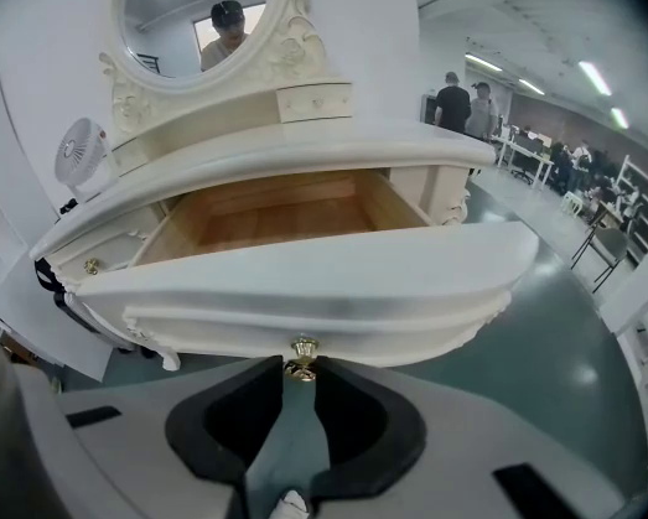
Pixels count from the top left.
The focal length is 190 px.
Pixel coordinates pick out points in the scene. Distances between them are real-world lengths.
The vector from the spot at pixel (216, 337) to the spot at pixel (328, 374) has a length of 4 in.
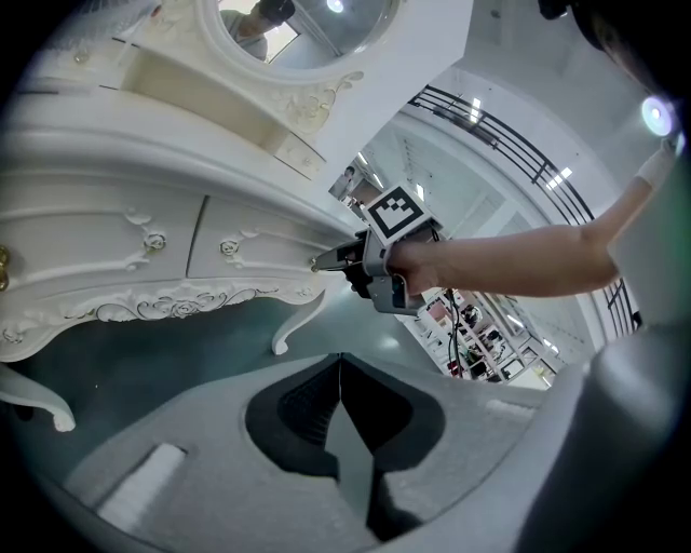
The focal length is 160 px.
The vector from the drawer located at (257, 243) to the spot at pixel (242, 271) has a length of 2 in.
